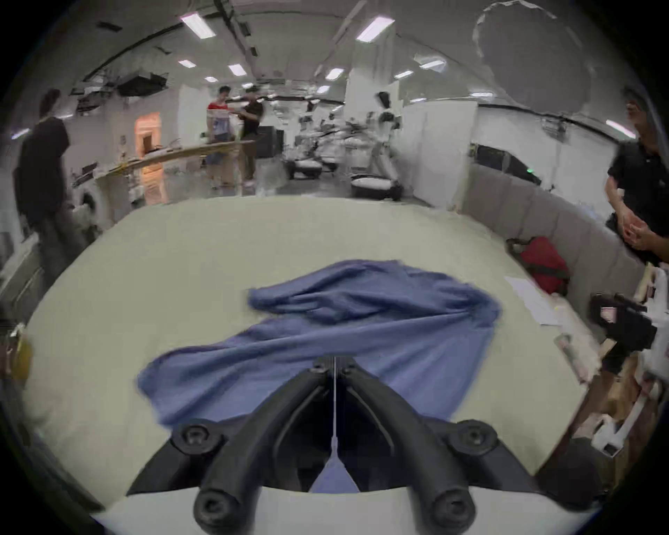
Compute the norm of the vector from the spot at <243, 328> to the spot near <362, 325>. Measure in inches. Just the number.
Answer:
7.4
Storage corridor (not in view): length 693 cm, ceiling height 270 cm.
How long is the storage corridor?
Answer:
693 cm
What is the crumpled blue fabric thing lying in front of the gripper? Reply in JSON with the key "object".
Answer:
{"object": "garment"}
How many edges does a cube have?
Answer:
12 edges
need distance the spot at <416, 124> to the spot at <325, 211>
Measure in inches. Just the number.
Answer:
130.3
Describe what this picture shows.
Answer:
A black two-fingered gripper is over a crumpled blue garment on a pale, cloth-covered surface, with people and equipment in a large, brightly lit room behind.
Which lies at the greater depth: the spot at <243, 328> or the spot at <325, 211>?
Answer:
spot at <325, 211>
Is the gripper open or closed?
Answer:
The gripper is closed, with its two fingers together at the tips.
